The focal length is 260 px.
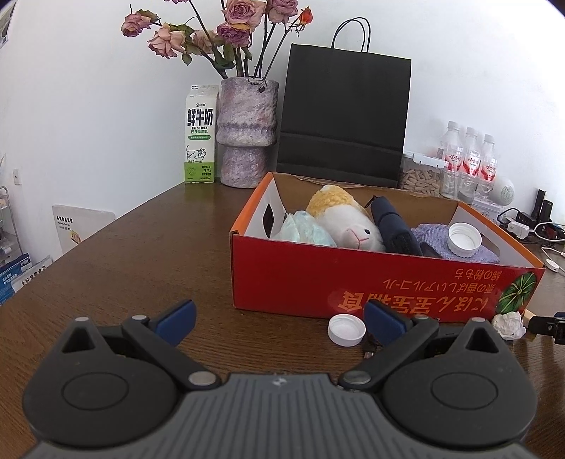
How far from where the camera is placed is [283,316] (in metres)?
0.21

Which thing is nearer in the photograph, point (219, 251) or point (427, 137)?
point (219, 251)

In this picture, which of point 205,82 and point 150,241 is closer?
point 150,241

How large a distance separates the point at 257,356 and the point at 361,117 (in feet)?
1.54

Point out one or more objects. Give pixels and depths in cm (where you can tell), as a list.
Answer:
- milk carton (200, 134): 54.4 cm
- red cardboard box (283, 279): 19.7 cm
- plush sheep (350, 226): 24.6 cm
- white cap (346, 330): 19.0 cm
- crumpled white tissue (509, 325)

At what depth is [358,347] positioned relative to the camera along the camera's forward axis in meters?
0.19

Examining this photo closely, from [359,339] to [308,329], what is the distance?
1.66 inches

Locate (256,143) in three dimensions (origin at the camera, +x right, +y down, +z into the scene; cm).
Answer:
(-5.0, -19.2, 51.9)

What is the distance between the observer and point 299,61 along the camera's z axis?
451mm

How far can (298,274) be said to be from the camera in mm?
193

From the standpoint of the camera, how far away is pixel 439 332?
82 millimetres

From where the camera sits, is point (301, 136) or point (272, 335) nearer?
point (272, 335)

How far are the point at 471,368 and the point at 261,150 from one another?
1.809ft

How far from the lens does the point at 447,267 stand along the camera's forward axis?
0.18 m

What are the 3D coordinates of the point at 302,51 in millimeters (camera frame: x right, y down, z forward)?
(44, -379, 442)

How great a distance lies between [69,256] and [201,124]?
0.40m

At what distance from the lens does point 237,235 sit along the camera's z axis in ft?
0.61

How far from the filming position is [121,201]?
29.76 inches
